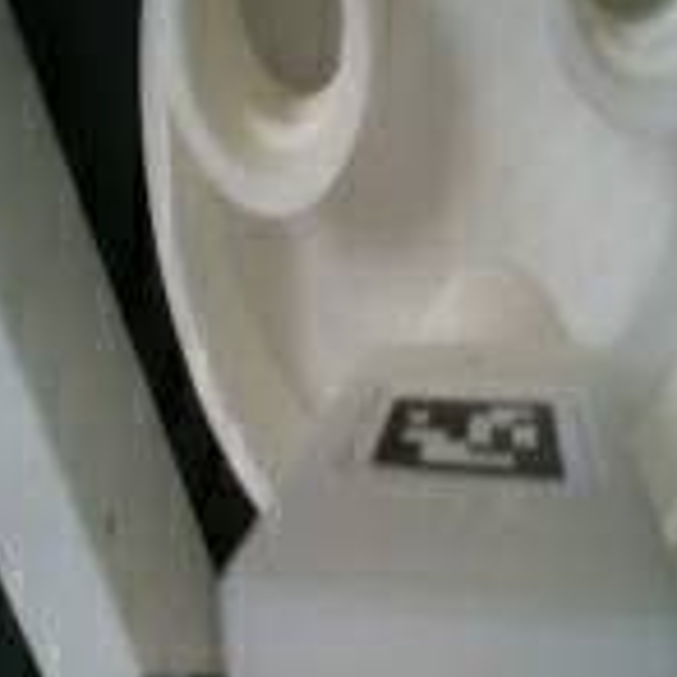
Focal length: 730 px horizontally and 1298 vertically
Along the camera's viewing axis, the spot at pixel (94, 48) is 149 millimeters out.
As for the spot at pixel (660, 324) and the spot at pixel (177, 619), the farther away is the spot at pixel (177, 619).
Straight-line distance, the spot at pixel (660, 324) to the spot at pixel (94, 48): 113 millimeters.
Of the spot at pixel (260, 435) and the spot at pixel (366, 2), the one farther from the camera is the spot at pixel (260, 435).
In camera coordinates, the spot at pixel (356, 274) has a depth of 140 millimeters.
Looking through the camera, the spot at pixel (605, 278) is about 129 millimeters away.
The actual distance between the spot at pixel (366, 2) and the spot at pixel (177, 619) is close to 89 millimeters.
